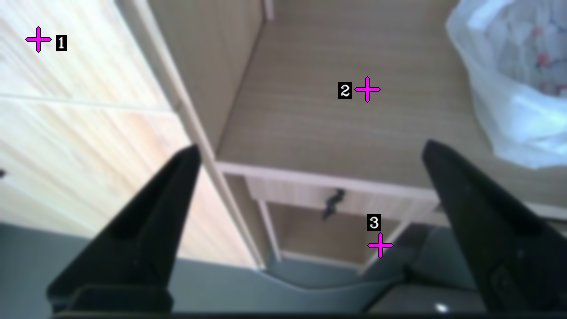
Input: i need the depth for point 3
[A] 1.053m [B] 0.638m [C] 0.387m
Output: B
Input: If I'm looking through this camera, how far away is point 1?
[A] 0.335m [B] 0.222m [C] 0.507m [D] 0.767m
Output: B
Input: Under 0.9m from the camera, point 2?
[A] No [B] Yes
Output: B
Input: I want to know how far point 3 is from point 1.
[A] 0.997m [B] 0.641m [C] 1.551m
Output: B
